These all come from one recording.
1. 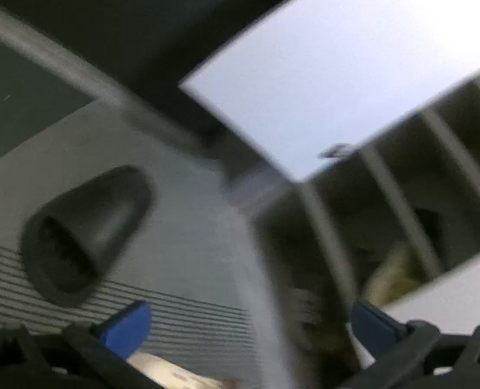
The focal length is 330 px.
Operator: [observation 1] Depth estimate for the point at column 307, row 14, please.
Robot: Approximately 46.3 cm
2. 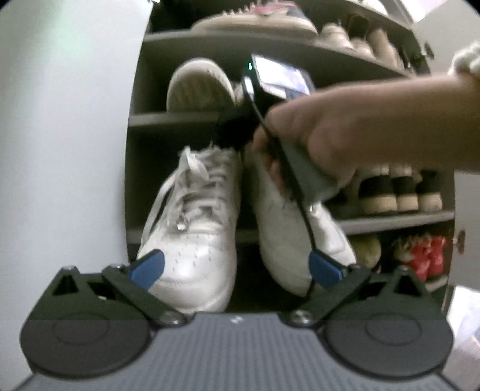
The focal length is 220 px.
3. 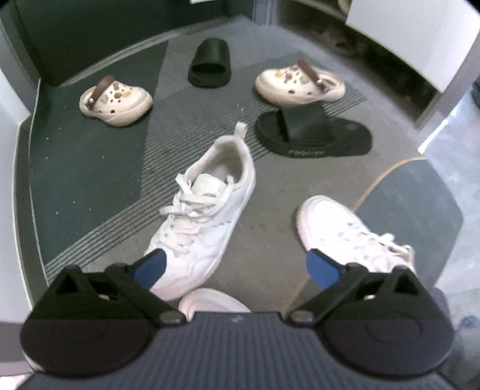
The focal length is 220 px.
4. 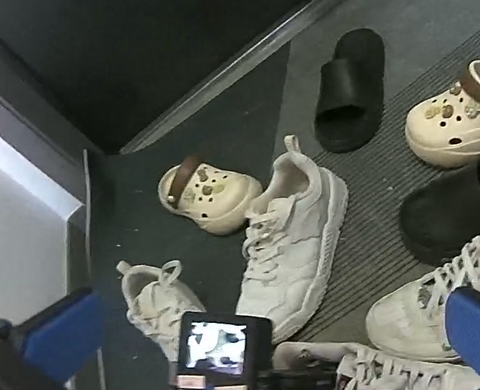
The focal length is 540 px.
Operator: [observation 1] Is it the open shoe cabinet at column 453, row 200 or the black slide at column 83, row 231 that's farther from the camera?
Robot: The open shoe cabinet
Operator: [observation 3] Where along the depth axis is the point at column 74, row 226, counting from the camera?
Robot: Approximately 36.5 cm
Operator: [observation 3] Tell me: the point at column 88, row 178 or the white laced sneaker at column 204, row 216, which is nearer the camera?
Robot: The white laced sneaker at column 204, row 216
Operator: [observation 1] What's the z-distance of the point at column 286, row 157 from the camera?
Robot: Approximately 70.5 cm
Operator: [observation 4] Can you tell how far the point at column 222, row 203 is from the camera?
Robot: Approximately 88.5 cm
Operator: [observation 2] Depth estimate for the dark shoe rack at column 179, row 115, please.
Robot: Approximately 31.7 cm
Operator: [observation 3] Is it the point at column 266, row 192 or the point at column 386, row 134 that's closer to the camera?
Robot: The point at column 266, row 192
